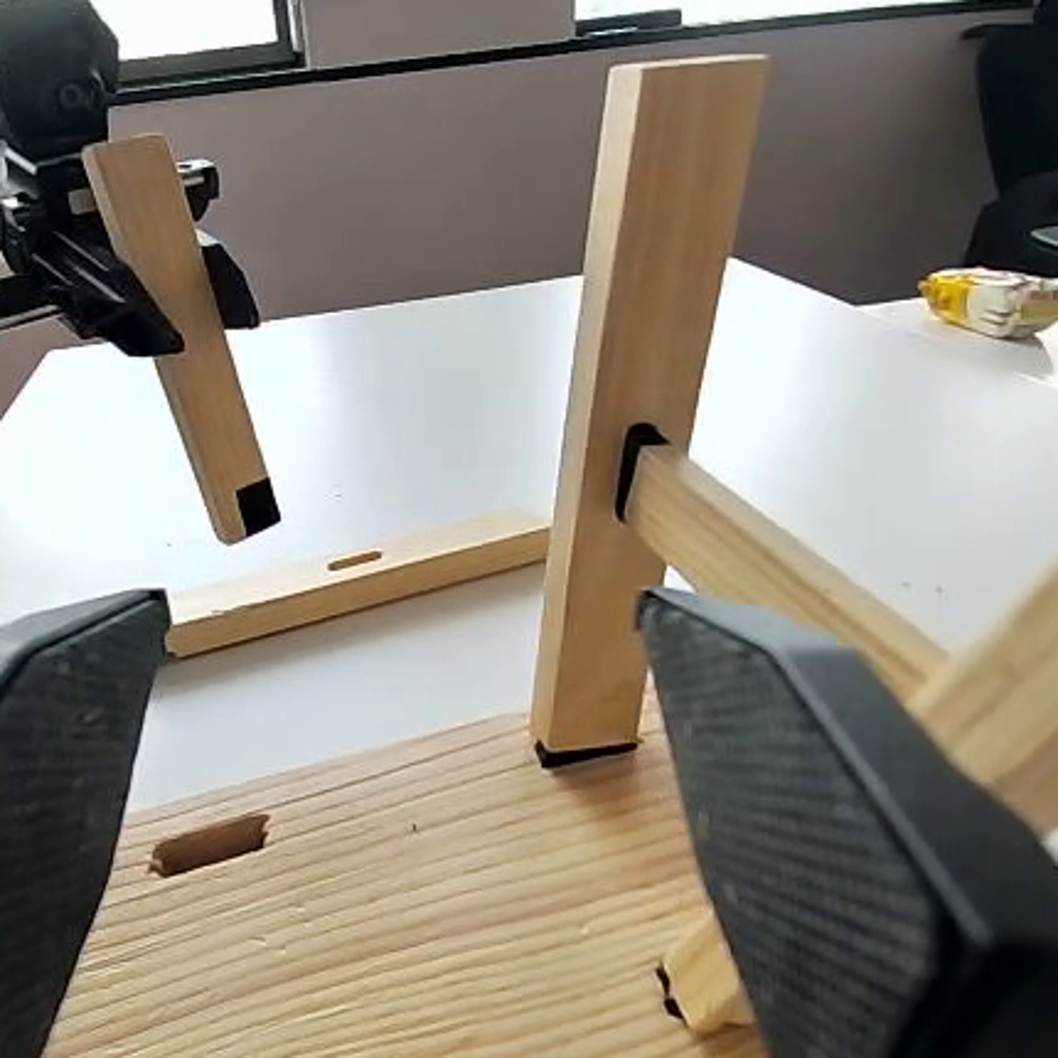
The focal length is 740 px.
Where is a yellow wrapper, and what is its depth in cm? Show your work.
Position in the image: (992, 303)
Endpoints: (990, 336), (1001, 270)
Size in pixels = √((1001 − 990)² + (336 − 270)²) = 67 px
Real size ≈ 5.2 cm
Distance from the camera = focal length × real size / size in pixels = 740 × 5.2 / 67 = 57.4 cm
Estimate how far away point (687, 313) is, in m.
0.203
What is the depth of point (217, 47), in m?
1.303
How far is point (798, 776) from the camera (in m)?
0.067
